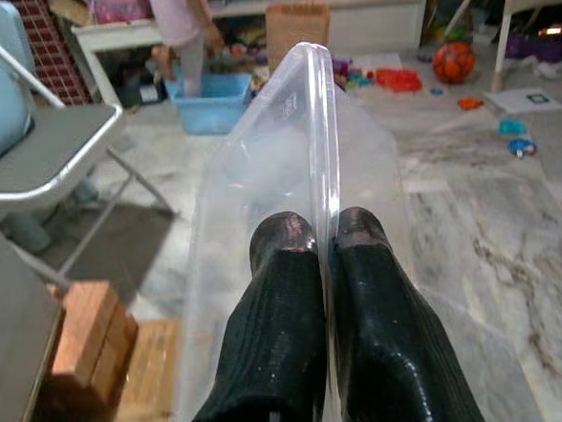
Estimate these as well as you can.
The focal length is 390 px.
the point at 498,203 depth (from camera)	118.1 centimeters
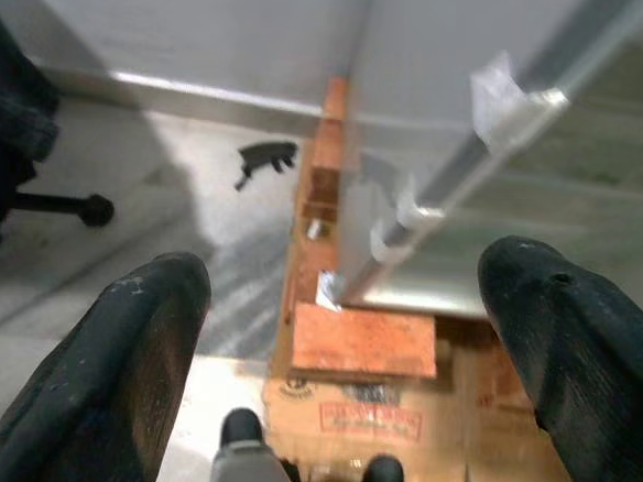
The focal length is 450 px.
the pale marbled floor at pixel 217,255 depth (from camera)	82.5 centimeters
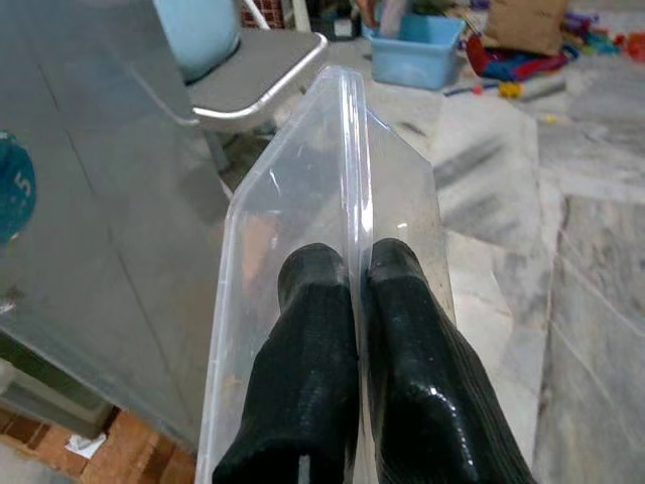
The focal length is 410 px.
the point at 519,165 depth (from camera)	117.6 centimeters
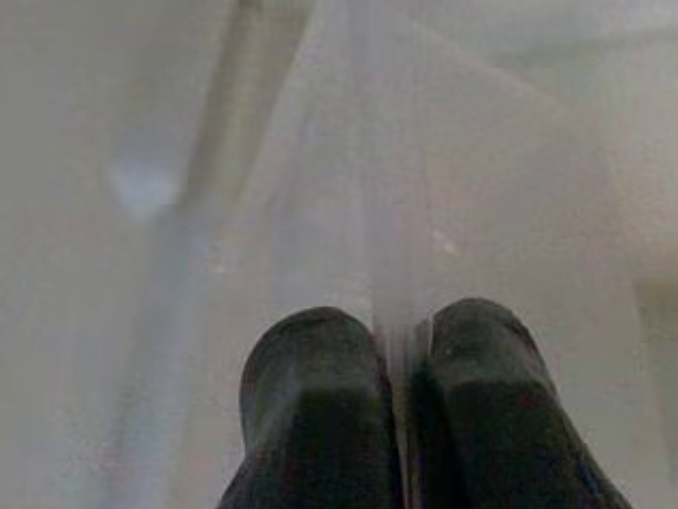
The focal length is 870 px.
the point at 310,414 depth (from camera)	7.0 centimeters
